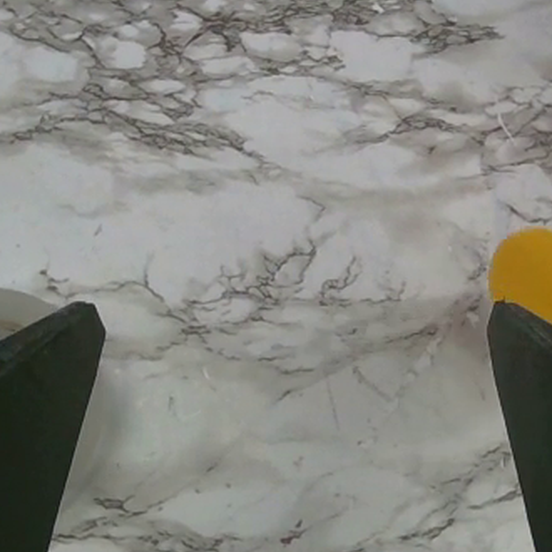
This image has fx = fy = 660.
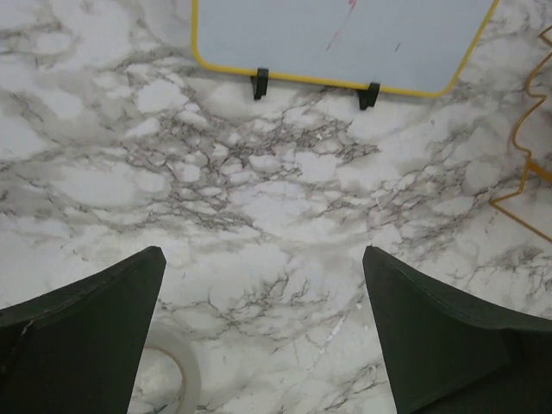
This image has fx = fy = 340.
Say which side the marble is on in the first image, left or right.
left
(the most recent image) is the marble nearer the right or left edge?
left
